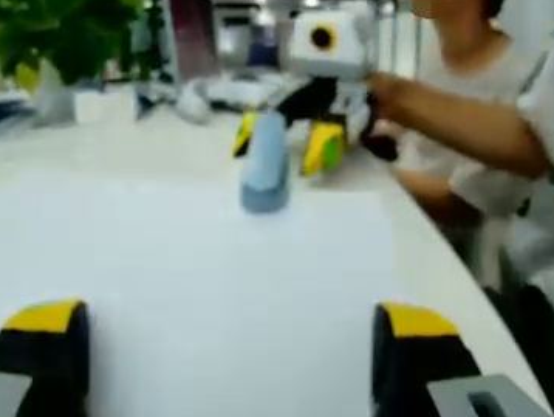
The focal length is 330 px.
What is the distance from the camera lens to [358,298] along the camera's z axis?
0.473 ft

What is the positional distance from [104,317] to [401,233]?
0.564 ft

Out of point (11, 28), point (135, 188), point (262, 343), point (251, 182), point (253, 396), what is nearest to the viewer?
point (253, 396)

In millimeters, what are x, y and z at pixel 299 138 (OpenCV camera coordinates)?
(28, -85, 400)

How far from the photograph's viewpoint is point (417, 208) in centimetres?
23.3

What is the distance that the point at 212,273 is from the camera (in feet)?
0.509

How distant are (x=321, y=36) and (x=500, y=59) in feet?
1.144

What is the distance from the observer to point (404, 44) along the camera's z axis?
427.2 centimetres

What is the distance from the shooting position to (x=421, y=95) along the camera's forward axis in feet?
1.166

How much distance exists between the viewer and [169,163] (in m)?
0.292

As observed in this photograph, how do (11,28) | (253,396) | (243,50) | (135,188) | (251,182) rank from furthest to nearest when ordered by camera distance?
(243,50)
(11,28)
(135,188)
(251,182)
(253,396)

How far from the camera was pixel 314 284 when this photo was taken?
0.153 meters

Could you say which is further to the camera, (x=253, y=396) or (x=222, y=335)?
(x=222, y=335)

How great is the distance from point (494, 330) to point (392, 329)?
2.56 inches

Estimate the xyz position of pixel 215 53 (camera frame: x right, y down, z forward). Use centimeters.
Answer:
(-15.7, -40.5, 79.0)

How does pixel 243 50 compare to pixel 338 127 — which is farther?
pixel 243 50

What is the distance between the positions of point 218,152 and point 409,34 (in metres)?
4.978

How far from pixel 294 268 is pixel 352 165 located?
18.2 cm

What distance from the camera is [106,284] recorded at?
13.6 cm

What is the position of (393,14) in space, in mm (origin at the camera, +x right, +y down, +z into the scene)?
(1956, -2963, 4359)

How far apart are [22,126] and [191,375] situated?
0.513 metres

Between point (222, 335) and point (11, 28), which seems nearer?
point (222, 335)

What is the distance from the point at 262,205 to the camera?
0.640 feet
